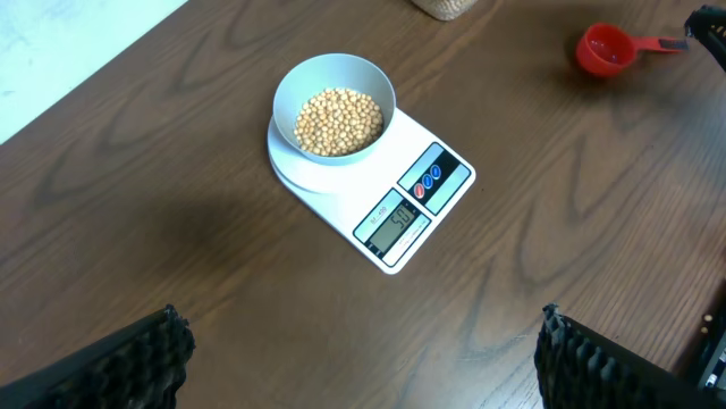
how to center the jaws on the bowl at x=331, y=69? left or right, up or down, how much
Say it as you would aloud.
Thirty-six millimetres to the left, twenty-eight millimetres up
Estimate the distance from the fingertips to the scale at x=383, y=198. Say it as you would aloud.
Three hundred five millimetres
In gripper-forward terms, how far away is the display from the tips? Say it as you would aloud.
Two hundred sixty-one millimetres
